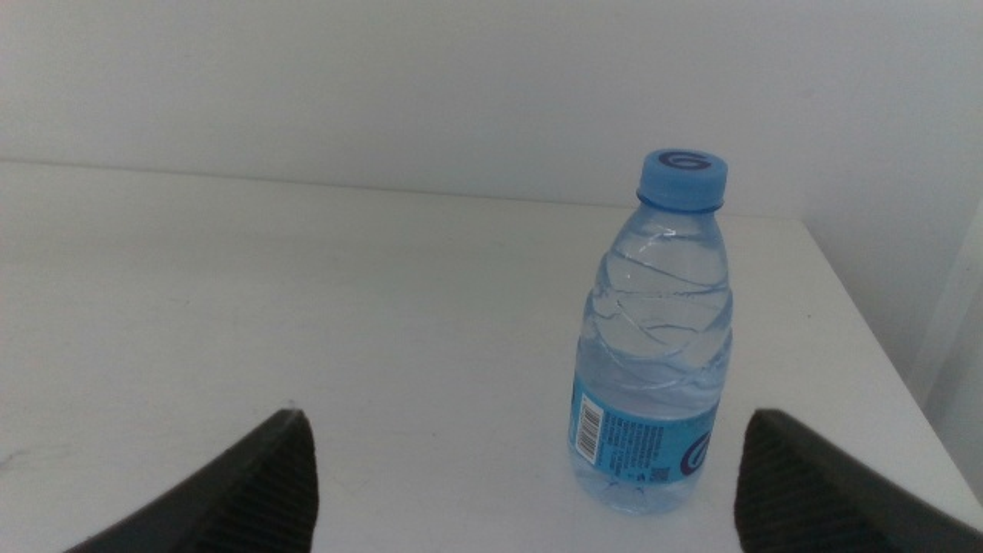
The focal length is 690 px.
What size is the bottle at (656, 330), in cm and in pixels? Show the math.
Real size ≈ 15.8 cm
Opposite edges: (624, 510), (690, 150)
Size in the image = √((690 - 624)² + (510 - 150)²) = 366 px
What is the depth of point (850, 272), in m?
0.634
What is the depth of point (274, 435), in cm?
10.3
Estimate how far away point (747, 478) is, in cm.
11.5
